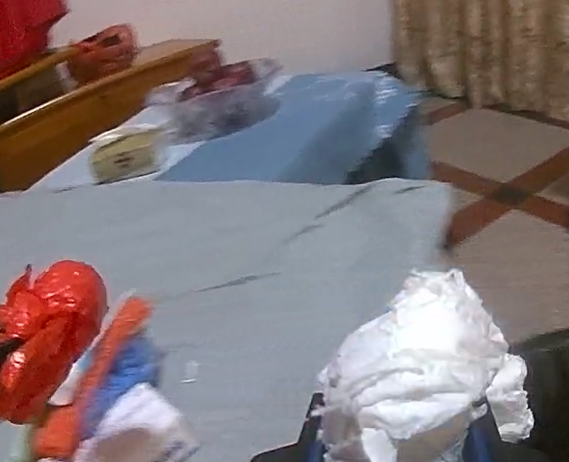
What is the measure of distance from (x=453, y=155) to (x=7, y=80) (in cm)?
153.4

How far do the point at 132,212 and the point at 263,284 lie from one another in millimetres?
305

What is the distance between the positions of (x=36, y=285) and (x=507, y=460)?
0.197m

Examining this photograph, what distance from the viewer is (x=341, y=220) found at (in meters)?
0.554

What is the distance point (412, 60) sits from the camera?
2.580 metres

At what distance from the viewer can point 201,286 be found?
20.10 inches

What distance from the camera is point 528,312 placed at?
106.2 centimetres

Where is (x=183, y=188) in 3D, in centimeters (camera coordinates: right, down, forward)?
(-14.4, -6.0, 73.4)

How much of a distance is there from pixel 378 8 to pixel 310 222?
2.284 metres

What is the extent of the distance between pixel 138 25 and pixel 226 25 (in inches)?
15.36

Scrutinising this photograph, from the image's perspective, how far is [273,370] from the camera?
15.22 inches

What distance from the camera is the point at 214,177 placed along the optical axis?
768mm

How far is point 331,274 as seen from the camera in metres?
0.475

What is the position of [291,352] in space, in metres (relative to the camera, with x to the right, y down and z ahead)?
(0.004, 0.093, 0.400)

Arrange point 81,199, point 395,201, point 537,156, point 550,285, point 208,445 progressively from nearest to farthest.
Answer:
point 208,445 → point 395,201 → point 81,199 → point 550,285 → point 537,156

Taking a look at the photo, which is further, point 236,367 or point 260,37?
point 260,37

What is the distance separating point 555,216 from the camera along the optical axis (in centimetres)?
136.7

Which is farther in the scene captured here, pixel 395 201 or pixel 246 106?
pixel 246 106

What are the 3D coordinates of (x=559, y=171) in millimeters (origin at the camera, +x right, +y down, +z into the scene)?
(930, -222, 1608)

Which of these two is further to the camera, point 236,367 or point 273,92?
point 273,92

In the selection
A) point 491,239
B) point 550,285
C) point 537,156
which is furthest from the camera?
point 537,156

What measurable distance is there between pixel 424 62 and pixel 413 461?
8.758 feet

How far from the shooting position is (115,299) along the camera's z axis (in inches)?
20.97
